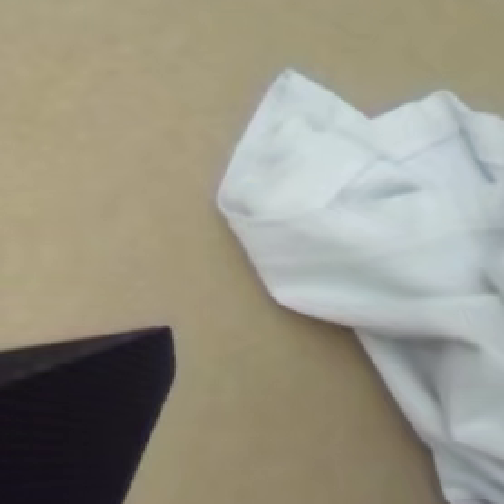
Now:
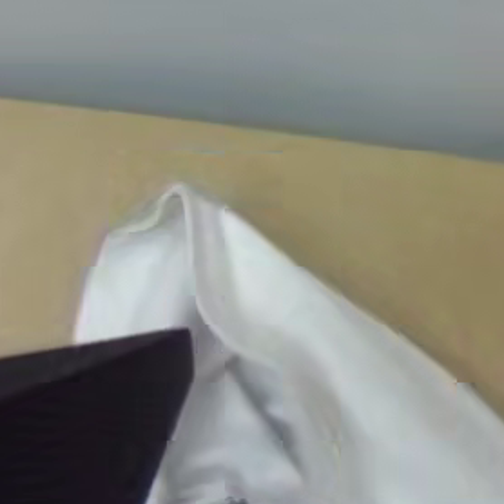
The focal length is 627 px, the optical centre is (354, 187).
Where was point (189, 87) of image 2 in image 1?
out of view
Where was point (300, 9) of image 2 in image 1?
out of view
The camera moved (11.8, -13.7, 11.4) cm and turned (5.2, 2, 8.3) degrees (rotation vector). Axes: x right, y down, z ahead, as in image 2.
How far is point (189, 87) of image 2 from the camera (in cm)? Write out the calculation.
In image 1: out of view, so can't triangulate
Depth by eye ≈ 35.4 cm
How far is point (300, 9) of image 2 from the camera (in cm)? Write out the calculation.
In image 1: out of view, so can't triangulate
Depth by eye ≈ 31.4 cm
